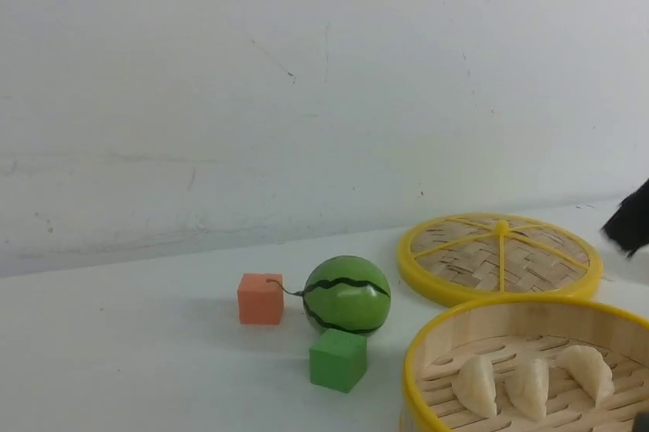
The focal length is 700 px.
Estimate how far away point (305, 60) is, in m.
0.69
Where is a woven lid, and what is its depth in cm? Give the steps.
Position in the image: (476, 256)
Edge pixels: (398, 263), (595, 251)
Span in pixels = √((595 − 398)² + (263 − 251)²) = 197 px
Real span ≈ 20.4 cm
Depth = focal length × real span ÷ span in pixels = 700 × 20.4 ÷ 197 = 72.5 cm
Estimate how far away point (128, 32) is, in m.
0.62
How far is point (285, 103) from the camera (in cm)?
70.3
